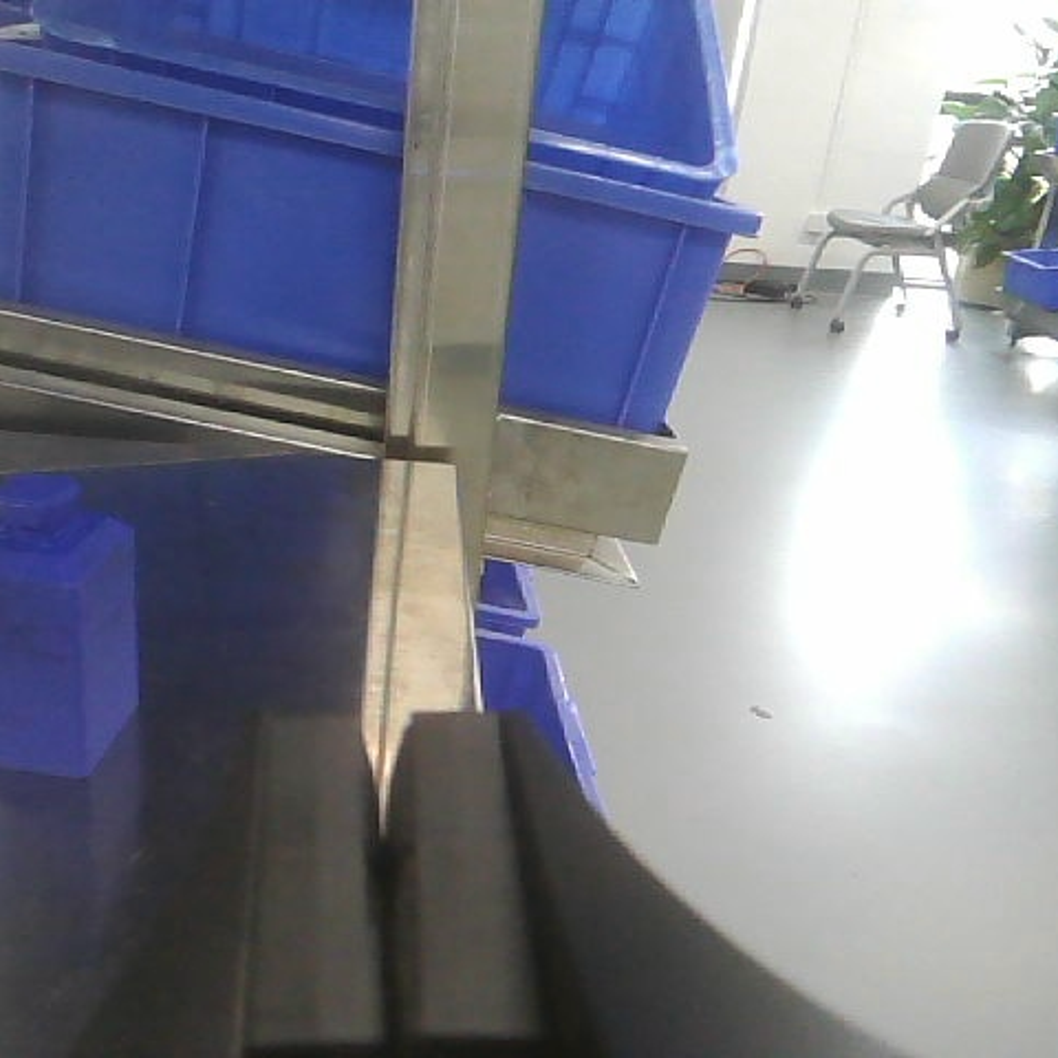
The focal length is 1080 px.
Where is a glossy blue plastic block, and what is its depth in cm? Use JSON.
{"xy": [521, 671], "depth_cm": 124.0}
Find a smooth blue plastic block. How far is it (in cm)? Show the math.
Pixel: (36, 589)
Opposite edges: (32, 474), (42, 772)
Span in pixels = sqrt((42 - 32)^2 + (772 - 474)^2) = 298 px
True span ≈ 9.2 cm
Depth = focal length * true span / span in pixels = 1080 * 9.2 / 298 = 33.3 cm
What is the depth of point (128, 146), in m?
0.634
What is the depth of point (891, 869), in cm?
141.1
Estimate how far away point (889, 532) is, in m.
2.419
